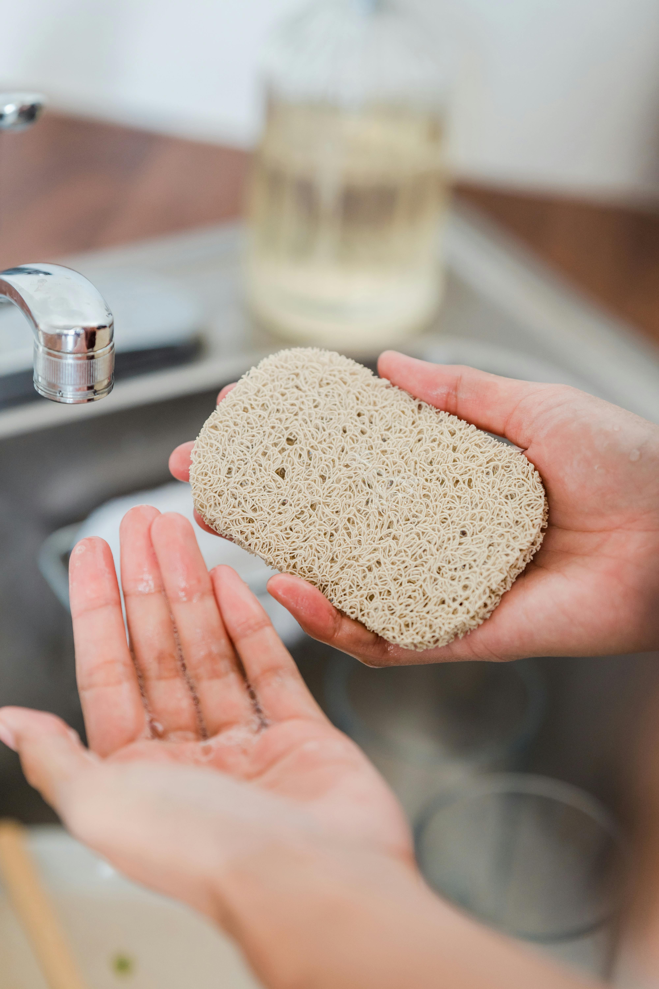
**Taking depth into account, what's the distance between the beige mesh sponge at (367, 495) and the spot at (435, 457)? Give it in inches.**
Approximately 1.0in

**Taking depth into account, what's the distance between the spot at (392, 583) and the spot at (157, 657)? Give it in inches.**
Approximately 3.0in

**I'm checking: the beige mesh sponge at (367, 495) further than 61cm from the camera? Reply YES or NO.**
NO

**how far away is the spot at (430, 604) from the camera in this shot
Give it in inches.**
Approximately 15.4in

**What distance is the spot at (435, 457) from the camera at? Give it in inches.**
Approximately 15.8in

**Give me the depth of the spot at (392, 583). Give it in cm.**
Approximately 39.4cm

